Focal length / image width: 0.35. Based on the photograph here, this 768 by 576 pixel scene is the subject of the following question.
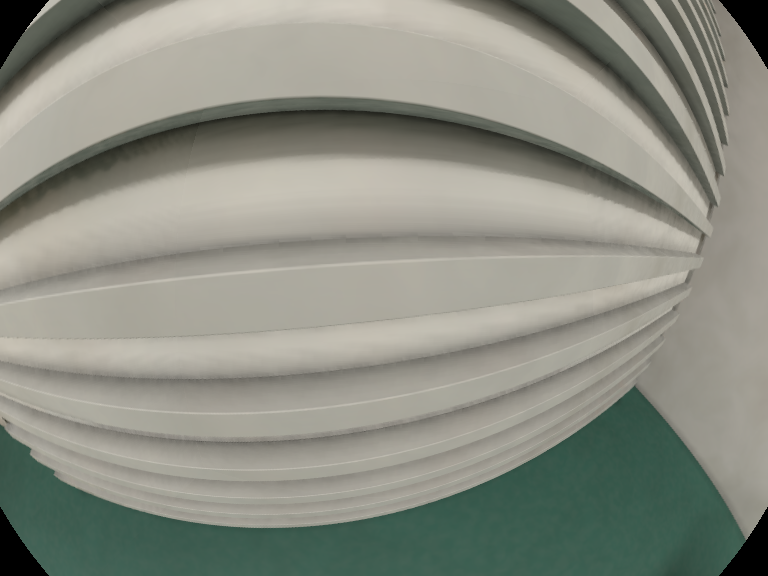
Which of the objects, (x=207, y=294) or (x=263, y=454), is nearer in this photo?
(x=207, y=294)

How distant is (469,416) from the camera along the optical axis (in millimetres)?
395

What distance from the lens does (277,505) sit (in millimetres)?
442

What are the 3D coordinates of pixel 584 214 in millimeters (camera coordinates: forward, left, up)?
(271, -263, 96)

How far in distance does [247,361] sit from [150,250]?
0.487 ft

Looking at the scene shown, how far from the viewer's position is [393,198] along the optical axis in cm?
20.6

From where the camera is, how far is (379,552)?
22.13 inches

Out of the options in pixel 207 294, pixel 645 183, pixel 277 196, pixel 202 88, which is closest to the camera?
pixel 202 88

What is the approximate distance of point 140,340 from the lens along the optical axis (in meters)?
0.198

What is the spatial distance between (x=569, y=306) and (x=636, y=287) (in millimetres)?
316

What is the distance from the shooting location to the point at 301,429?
9.82 inches

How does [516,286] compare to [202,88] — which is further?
[516,286]

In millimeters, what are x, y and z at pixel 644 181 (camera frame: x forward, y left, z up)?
(209, -343, 140)

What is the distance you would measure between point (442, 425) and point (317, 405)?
0.237 metres

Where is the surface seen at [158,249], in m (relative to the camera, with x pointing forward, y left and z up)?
(0.167, 0.191, 0.033)

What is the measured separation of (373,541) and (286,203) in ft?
3.265

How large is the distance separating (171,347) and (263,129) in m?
0.232

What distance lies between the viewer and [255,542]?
1.719 feet

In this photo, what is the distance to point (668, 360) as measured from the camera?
897 mm

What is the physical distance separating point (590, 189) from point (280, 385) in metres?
0.440

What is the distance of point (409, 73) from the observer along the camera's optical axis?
0.117m

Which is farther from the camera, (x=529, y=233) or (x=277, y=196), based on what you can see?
(x=529, y=233)

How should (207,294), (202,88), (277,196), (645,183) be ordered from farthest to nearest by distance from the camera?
(645,183)
(277,196)
(207,294)
(202,88)
